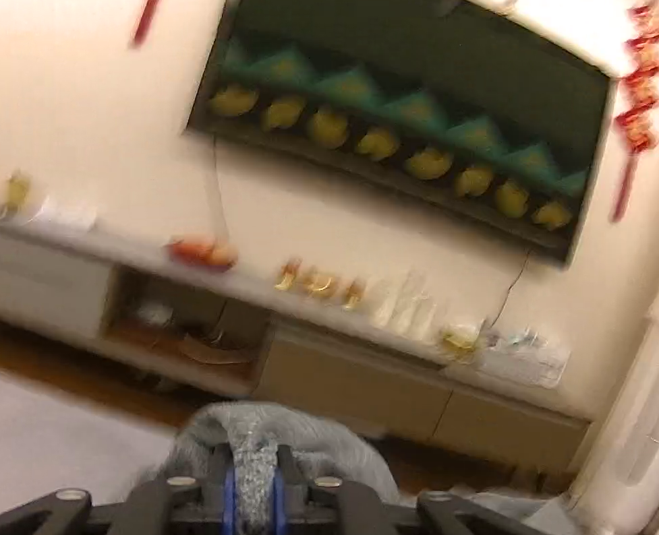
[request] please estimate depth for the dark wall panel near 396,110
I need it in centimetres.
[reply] The depth is 158 cm.
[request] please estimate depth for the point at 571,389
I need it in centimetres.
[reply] The depth is 185 cm.
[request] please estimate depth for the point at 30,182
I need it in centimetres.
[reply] The depth is 165 cm.
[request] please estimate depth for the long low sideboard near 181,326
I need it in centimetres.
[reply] The depth is 155 cm.
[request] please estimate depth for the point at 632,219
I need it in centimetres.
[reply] The depth is 178 cm.
